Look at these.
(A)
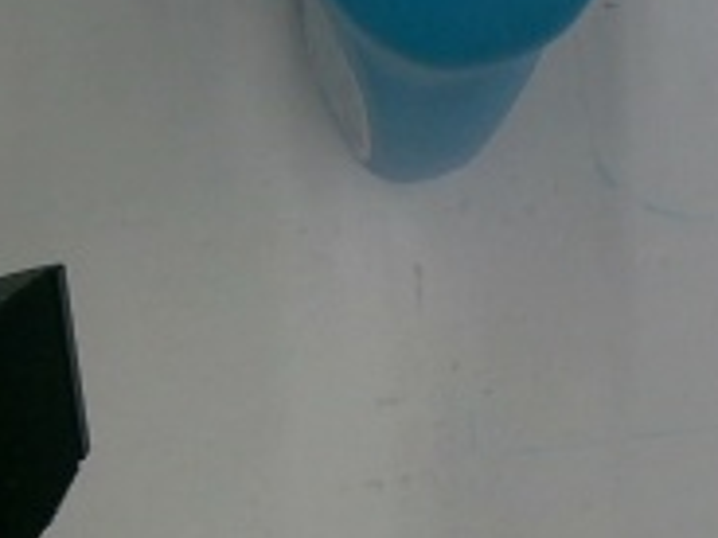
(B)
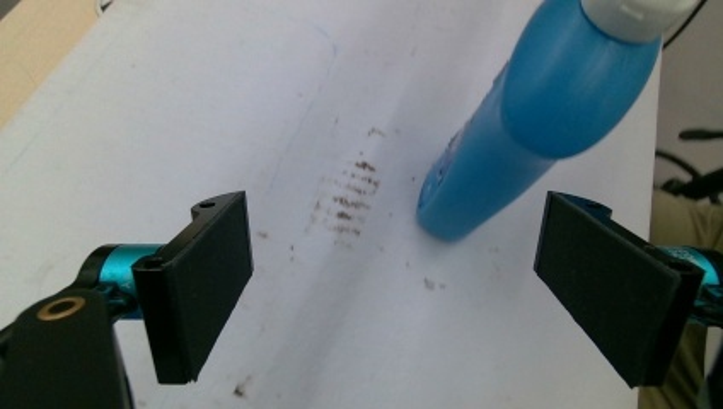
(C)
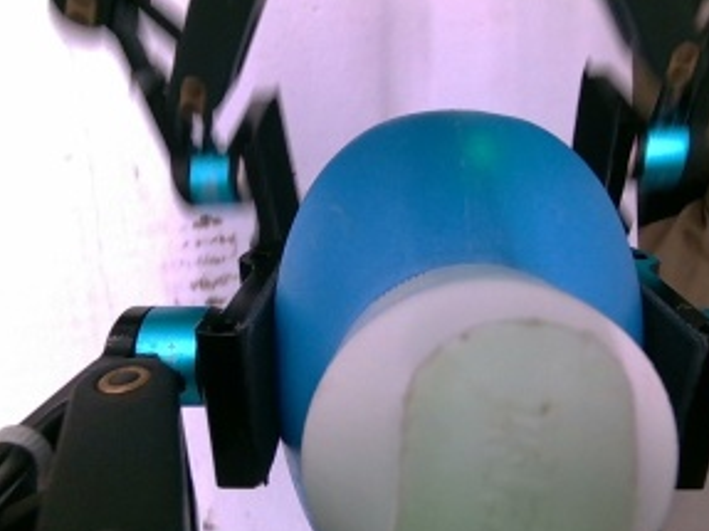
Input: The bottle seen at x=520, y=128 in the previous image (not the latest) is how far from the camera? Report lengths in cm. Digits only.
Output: 15.5
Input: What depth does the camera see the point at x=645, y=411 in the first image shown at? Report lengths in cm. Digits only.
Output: 28.3
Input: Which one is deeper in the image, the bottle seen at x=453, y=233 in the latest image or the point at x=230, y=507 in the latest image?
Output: point at x=230, y=507 in the latest image
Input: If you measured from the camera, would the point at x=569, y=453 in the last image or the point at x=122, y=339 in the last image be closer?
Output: point at x=569, y=453 in the last image
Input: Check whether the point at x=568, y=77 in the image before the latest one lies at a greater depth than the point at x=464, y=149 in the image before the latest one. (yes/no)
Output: No.
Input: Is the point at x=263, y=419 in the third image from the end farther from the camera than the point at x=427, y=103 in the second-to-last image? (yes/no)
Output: No.
